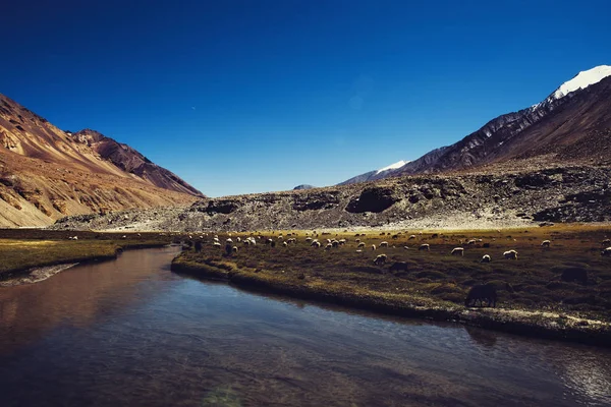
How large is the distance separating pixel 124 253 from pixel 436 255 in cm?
5843

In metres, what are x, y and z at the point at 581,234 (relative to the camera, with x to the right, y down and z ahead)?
(41.67, 4.68, 54.66)

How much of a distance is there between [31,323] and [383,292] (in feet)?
91.1

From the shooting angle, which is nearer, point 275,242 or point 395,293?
point 395,293

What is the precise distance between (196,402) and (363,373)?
334 inches

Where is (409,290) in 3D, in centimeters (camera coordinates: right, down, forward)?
(939, 783, 3262)

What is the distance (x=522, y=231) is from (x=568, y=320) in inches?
1882

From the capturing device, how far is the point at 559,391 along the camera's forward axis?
17.4m

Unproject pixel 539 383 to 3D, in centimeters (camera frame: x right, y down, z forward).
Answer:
(1180, 908, 1831)

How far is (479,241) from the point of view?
53.9 meters

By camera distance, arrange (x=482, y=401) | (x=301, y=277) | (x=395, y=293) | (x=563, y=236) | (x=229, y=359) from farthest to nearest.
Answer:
(x=563, y=236), (x=301, y=277), (x=395, y=293), (x=229, y=359), (x=482, y=401)

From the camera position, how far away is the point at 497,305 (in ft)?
91.5

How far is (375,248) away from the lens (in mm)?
52438

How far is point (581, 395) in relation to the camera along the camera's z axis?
17.0 m

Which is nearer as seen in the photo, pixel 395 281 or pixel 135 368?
pixel 135 368

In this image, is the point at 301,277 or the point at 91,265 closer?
the point at 301,277

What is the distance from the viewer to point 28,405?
51.1 feet

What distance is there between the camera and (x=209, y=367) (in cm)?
1970

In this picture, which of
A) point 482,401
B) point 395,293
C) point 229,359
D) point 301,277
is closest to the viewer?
point 482,401

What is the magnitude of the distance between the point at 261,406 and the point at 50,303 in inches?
1024

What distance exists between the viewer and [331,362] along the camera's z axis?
67.6ft

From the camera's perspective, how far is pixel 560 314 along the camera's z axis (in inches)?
992

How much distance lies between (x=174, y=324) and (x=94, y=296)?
12.8 metres
